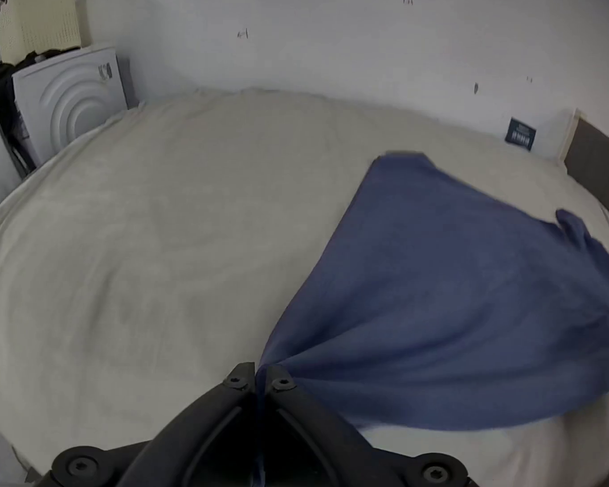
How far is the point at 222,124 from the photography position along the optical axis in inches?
21.35

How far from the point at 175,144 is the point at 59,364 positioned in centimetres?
45.0

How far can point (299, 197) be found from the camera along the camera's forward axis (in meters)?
0.333

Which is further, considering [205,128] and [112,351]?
[205,128]

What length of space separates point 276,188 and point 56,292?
31.3 cm

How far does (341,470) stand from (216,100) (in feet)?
3.082

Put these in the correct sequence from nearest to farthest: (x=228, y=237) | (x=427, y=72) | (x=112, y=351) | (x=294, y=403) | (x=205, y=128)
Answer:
(x=294, y=403) → (x=112, y=351) → (x=228, y=237) → (x=205, y=128) → (x=427, y=72)

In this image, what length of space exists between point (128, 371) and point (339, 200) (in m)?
0.307

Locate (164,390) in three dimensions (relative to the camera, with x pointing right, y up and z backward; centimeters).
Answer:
(-10.2, -11.1, -14.8)

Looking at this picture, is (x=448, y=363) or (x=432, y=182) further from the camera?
(x=432, y=182)

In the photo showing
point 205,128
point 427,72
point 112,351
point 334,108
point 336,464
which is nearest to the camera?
point 336,464

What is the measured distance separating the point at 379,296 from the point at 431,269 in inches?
3.08

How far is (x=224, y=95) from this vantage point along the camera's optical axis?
0.805 m

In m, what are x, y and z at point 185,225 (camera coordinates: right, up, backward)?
(-0.141, 0.023, -0.278)

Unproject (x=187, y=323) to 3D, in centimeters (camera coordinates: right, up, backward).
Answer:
(-9.8, -6.8, -19.2)

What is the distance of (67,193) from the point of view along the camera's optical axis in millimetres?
317

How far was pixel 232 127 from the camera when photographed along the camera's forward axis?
0.522m

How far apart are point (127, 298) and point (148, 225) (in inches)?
4.32

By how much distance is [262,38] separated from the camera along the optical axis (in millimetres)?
803

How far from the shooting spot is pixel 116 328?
0.576ft

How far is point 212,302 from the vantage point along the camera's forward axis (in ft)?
0.690

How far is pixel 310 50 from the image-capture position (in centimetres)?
82.5

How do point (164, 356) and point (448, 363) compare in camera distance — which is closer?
point (164, 356)
